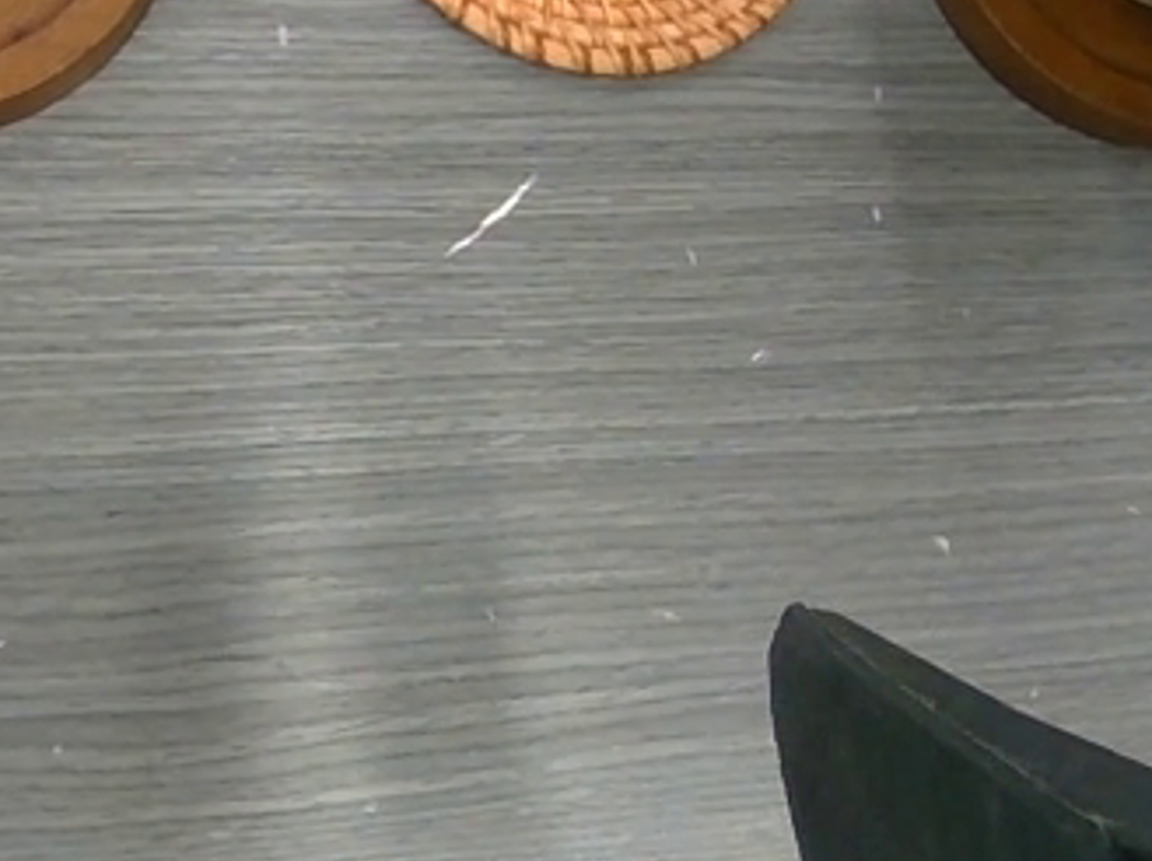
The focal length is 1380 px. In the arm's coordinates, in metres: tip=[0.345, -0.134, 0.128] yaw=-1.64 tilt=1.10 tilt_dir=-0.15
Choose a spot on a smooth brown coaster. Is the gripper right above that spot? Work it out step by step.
Smooth brown coaster: pixel (1097, 61)
Going straight down, the gripper lands at: (278, 683)
Gap right in the picture ~ 0.170 m
Gap up in the picture ~ 0.133 m
Picture right, in the arm's axes = (cos(yaw), sin(yaw)) = (cos(-1.64), sin(-1.64)) = (-0.069, -0.998)
Picture up, in the arm's axes = (-sin(yaw), cos(yaw)) = (0.998, -0.069)
Move = gap right * picture right + gap up * picture up = 0.170 * (-0.069, -0.998) + 0.133 * (0.998, -0.069) = (0.121, -0.179) m
New position = tip + move = (0.345, -0.134) + (0.121, -0.179) = (0.466, -0.313) m
Distance to move = sqrt(0.121**2 + (-0.179)**2) = 0.216 m
Lined up (within 0.02 m)? 0.216 >= 0.02, so no
